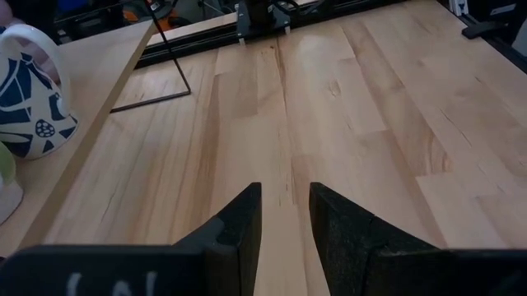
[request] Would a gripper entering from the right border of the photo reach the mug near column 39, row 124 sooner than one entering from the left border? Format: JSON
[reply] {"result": "no"}
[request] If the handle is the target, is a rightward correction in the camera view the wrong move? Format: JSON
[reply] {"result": "yes"}
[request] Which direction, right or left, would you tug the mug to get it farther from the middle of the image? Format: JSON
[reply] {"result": "left"}
